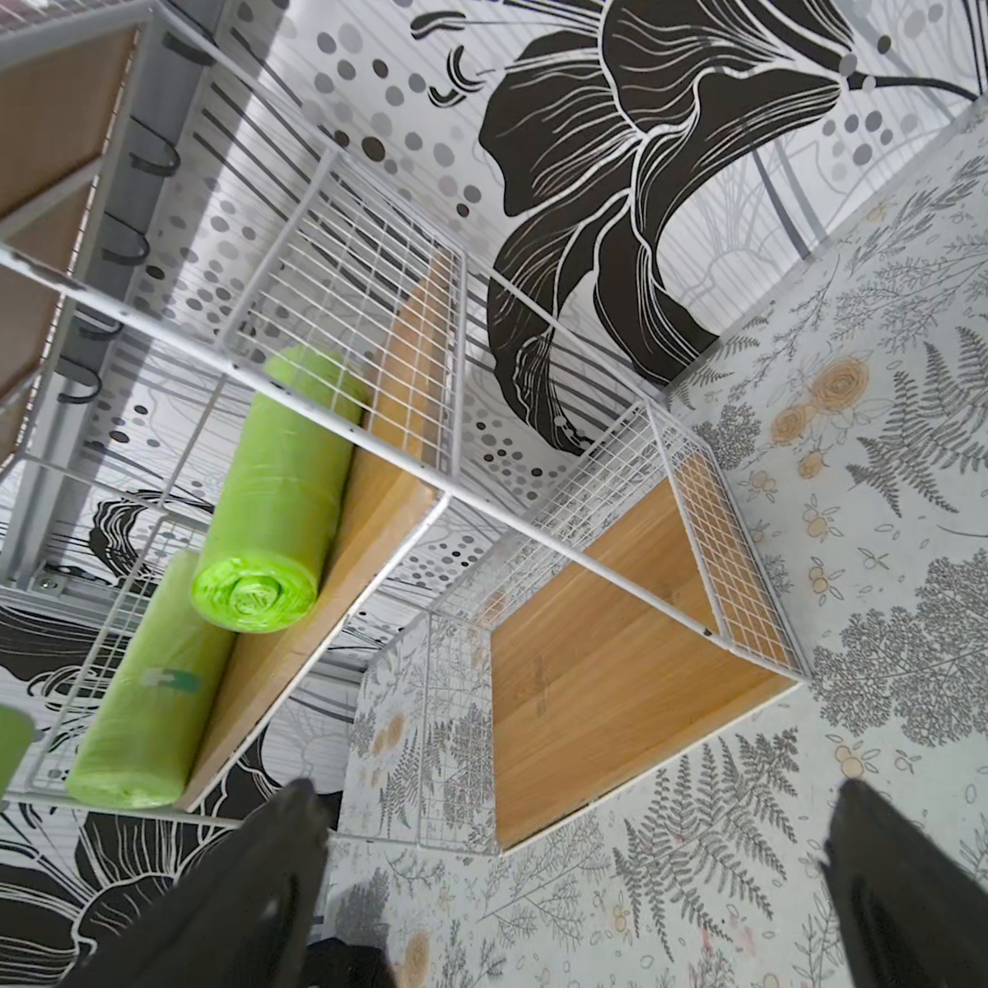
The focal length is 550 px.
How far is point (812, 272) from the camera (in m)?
0.438
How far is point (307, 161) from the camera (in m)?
0.404
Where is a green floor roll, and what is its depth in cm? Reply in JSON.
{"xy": [141, 738], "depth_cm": 29.3}
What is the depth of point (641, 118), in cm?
40.4
